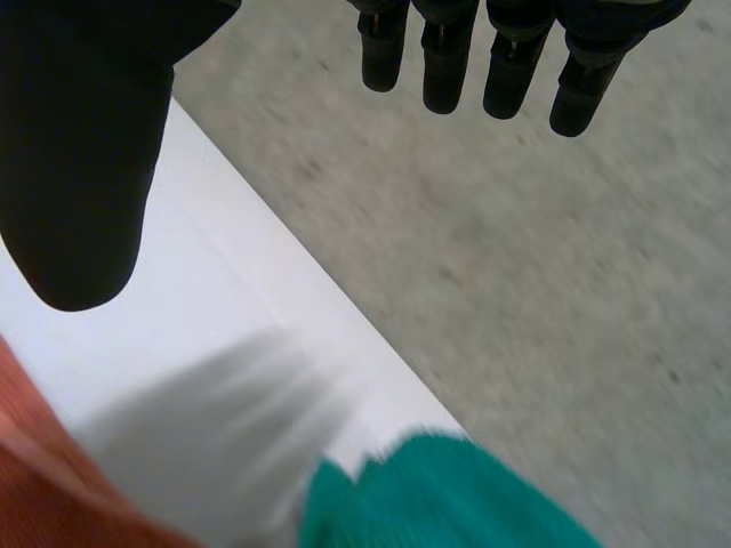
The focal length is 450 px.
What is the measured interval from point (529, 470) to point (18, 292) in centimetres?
52.7

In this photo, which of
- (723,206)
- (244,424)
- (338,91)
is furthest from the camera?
(338,91)

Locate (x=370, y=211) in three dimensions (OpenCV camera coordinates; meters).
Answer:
(0.011, -0.069, 0.534)

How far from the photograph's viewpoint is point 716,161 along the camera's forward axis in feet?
1.379

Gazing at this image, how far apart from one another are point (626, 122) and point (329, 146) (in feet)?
1.037

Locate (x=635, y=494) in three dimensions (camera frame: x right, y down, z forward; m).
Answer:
(0.297, 0.243, 0.482)

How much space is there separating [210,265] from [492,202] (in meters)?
0.304

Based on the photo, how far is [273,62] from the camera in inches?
21.76

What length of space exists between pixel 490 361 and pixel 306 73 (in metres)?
0.403

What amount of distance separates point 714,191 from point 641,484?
1.028 ft

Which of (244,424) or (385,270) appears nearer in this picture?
(244,424)

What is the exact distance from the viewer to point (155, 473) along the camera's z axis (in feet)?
1.017

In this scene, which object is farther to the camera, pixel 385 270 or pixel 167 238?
pixel 385 270

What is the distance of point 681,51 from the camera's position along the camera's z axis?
41.7 centimetres

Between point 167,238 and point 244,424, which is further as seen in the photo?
point 167,238

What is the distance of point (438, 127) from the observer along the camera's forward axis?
499mm

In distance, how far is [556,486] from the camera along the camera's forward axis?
1.666 ft

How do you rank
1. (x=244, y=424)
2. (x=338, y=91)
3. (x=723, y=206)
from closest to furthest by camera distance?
(x=244, y=424), (x=723, y=206), (x=338, y=91)

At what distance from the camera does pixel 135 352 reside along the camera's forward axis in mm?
348

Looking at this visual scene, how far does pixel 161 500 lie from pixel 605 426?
1.443ft

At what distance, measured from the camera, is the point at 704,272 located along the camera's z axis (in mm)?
436

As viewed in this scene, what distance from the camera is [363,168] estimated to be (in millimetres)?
530

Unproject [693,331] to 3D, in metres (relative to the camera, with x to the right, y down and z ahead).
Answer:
(0.333, 0.062, 0.446)
